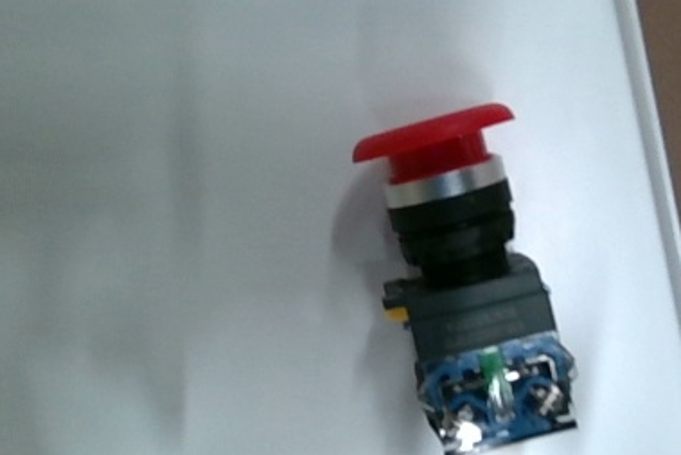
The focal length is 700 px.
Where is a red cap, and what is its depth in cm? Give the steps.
Position in the image: (433, 146)
Endpoints: (428, 119), (442, 173)
Size in pixels = sqrt((442 - 428)^2 + (173 - 119)^2) = 56 px
Physical size: about 1.3 cm
Distance = focal length * physical size / size in pixels = 700 * 1.3 / 56 = 16.2 cm
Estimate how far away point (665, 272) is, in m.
0.196
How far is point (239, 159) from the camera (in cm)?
18.9
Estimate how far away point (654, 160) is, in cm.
19.1
